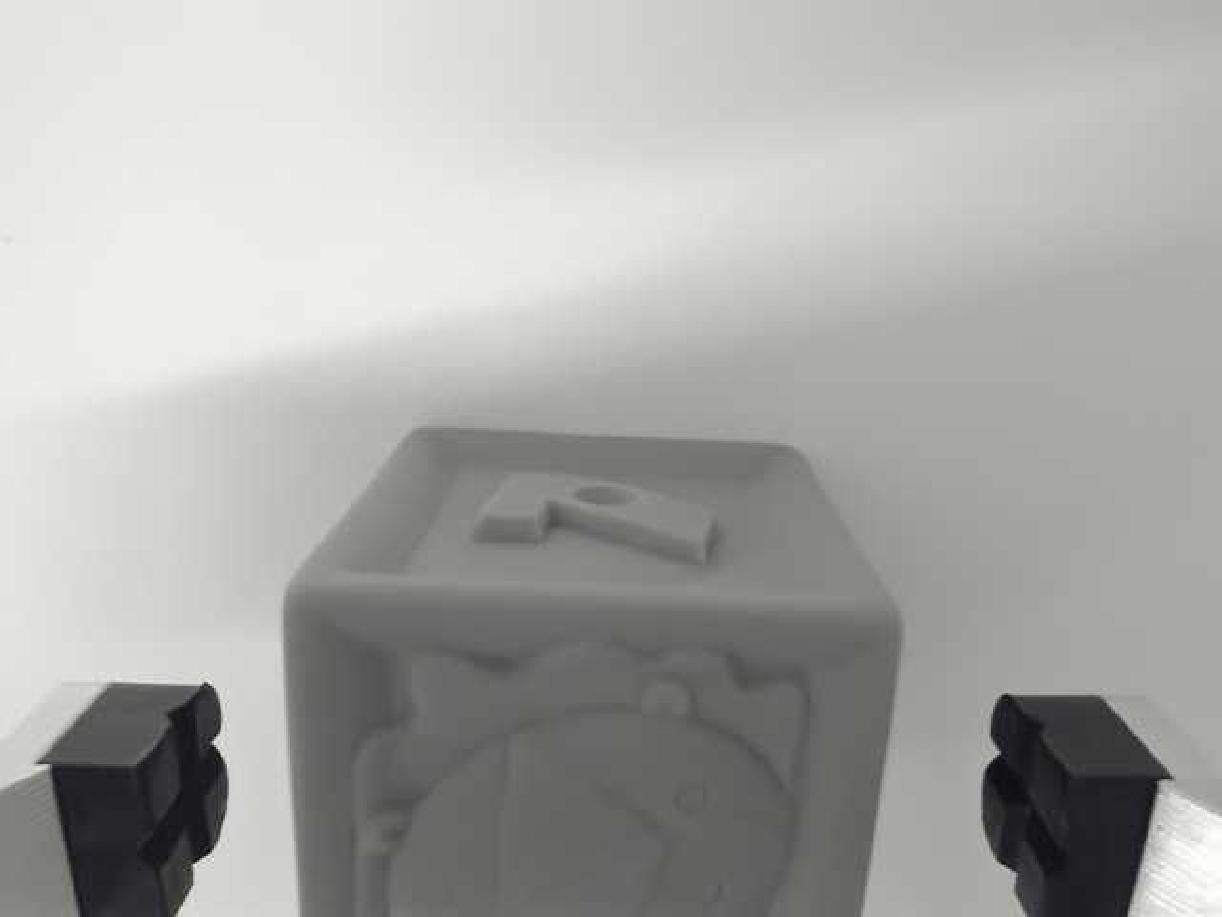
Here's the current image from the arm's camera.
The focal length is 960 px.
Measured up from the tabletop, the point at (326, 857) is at 52 millimeters.
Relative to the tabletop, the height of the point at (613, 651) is 50 millimeters.
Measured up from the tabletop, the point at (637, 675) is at 50 millimeters.
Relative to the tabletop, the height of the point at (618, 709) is 50 millimeters.
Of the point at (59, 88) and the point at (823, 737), the point at (59, 88) is lower.
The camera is 128 millimeters above the tabletop.
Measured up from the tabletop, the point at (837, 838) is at 51 millimeters.
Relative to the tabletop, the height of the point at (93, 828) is 50 millimeters.
